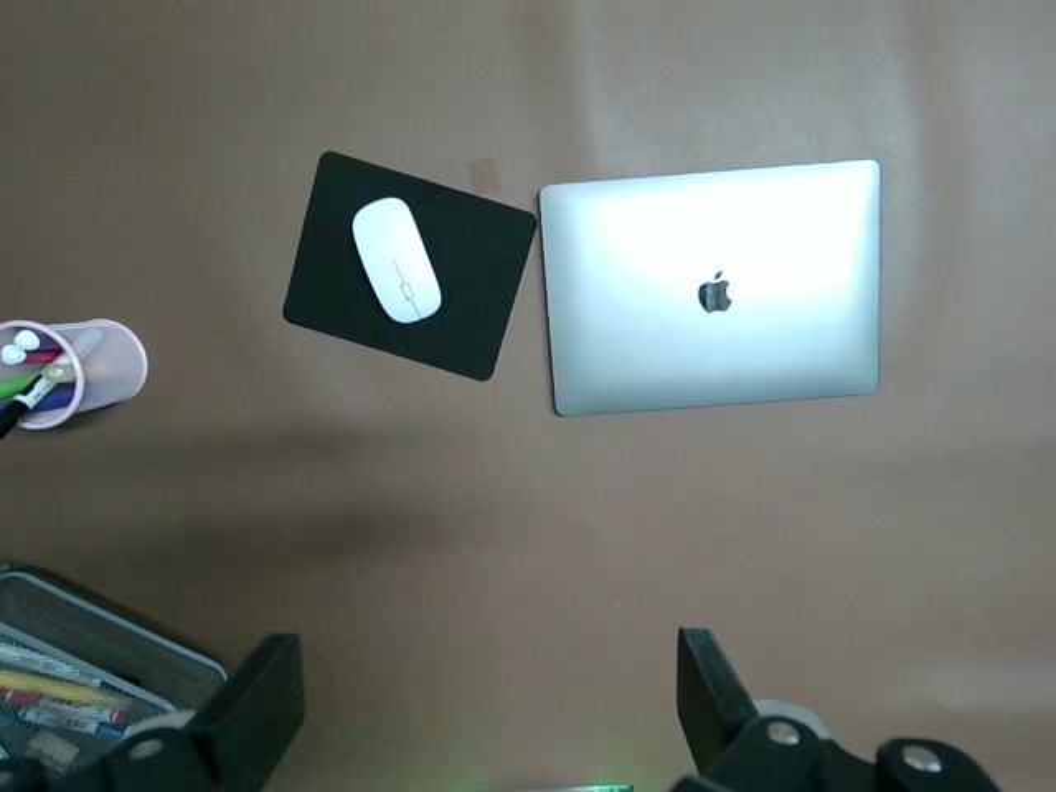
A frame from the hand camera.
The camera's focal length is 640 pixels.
the laptop at (x=702, y=289) - width: 8.3 inches
